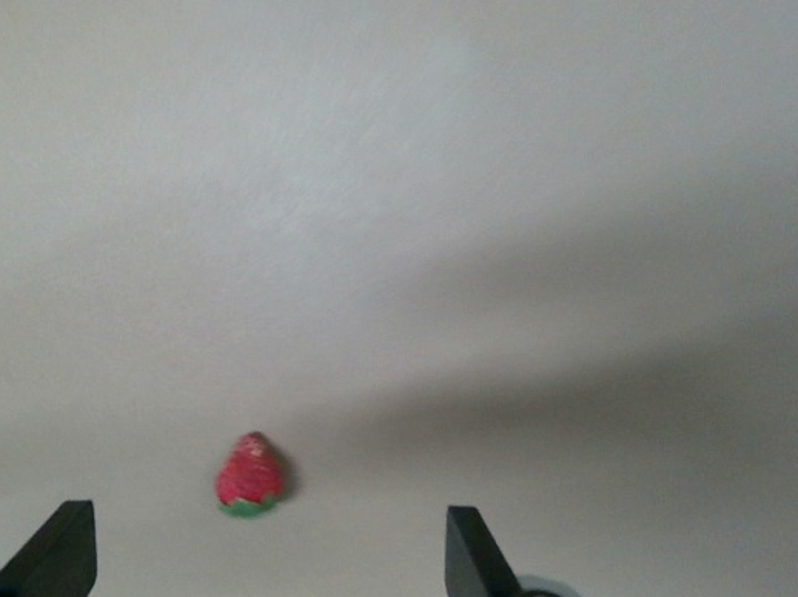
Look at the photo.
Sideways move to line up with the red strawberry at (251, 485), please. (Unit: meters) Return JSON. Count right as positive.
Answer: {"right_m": -0.018}
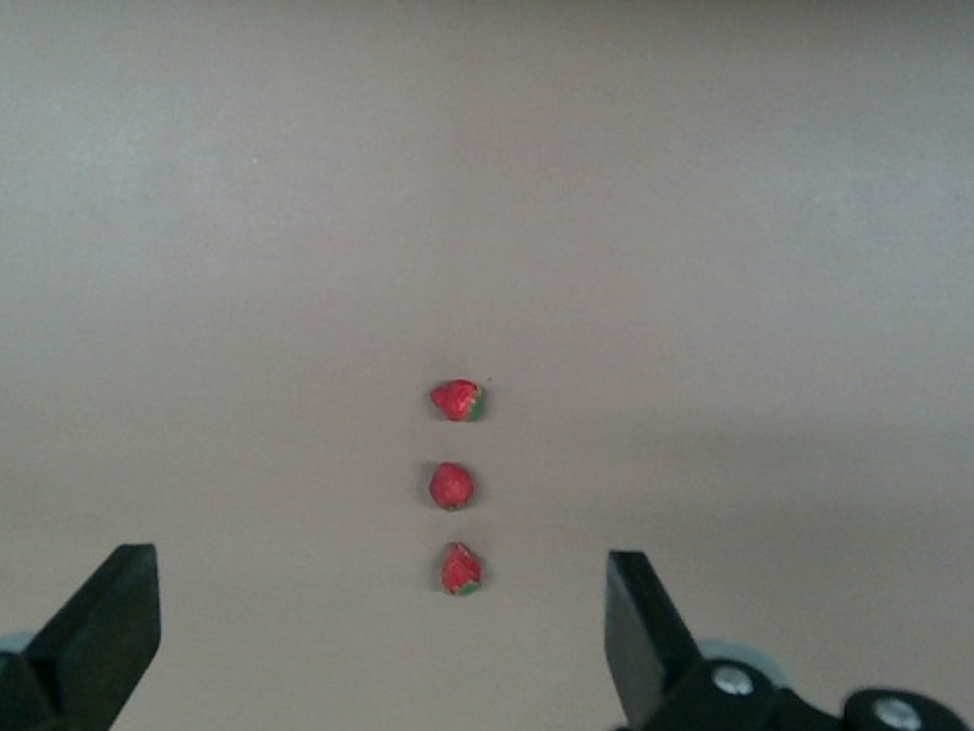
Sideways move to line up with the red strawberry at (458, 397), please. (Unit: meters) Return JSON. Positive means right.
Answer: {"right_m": 0.029}
